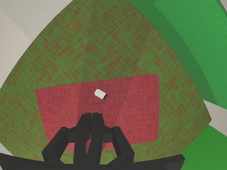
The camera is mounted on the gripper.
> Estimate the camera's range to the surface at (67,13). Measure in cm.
I'd say 38.9 cm.
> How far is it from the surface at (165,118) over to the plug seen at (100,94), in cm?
Roughly 27.8 cm.
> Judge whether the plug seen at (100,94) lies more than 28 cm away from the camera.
Yep.
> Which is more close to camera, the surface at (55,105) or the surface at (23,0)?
The surface at (55,105), by the look of it.
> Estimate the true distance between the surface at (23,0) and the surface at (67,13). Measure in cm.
Estimated: 134.0 cm.
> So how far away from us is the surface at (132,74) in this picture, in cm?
The camera is 44.6 cm from the surface at (132,74).
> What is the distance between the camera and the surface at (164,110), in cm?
48.2 cm.
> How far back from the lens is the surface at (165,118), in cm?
It's roughly 48.9 cm from the lens.
